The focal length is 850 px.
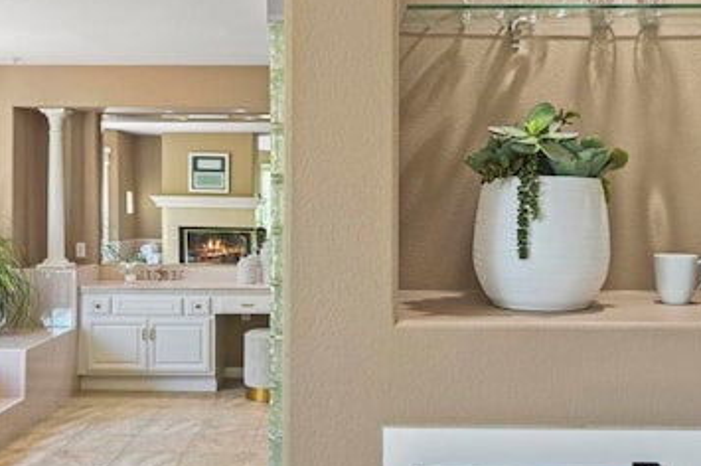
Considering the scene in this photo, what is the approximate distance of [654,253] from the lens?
1778mm

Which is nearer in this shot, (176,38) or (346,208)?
(346,208)

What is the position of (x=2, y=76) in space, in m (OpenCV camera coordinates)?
(-2.65, -1.20, 6.51)

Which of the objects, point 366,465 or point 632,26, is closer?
point 366,465

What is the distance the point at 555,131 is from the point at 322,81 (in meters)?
0.43

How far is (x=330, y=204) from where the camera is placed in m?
1.39

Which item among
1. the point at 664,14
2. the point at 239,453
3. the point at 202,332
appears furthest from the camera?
the point at 202,332

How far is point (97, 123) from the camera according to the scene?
731cm

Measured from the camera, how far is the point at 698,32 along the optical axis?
5.72 feet

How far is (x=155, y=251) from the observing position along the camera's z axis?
7.33 m

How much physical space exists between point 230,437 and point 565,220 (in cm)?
421

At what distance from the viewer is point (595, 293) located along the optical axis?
59.4 inches

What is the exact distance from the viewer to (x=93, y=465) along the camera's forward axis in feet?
15.5

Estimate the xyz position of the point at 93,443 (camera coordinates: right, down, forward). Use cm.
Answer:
(-157, 129, 518)

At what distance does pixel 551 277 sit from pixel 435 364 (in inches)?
10.0

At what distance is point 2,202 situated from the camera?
21.3 feet

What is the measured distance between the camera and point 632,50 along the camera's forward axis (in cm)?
177

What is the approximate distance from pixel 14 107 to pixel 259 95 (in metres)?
1.88

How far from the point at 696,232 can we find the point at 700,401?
1.61 ft

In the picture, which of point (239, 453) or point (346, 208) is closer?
point (346, 208)

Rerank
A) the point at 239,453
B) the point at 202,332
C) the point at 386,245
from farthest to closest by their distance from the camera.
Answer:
the point at 202,332 → the point at 239,453 → the point at 386,245

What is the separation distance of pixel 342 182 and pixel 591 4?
26.2 inches

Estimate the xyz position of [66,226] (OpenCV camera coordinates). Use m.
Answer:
(-2.31, -0.05, 6.90)
